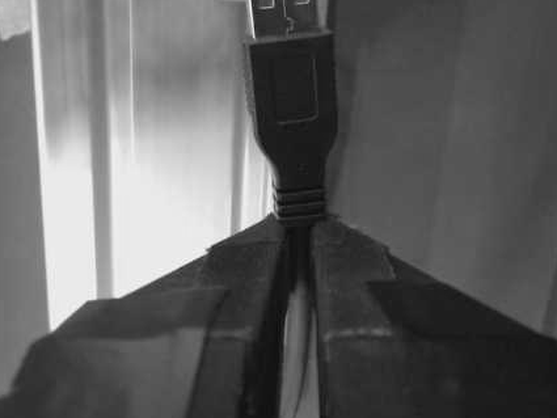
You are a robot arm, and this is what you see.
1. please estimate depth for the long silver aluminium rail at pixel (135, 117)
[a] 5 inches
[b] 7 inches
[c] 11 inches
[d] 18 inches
b
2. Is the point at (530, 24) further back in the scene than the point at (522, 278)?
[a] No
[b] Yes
a
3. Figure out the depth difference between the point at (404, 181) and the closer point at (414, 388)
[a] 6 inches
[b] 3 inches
a
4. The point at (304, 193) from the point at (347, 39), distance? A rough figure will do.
3 inches
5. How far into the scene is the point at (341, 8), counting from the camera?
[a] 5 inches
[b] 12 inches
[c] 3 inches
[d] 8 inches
d
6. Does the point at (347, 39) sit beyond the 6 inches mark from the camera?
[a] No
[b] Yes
b
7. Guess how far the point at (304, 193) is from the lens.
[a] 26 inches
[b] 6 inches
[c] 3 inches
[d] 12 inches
b
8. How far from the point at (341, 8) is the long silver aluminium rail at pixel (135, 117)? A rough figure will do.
2 inches
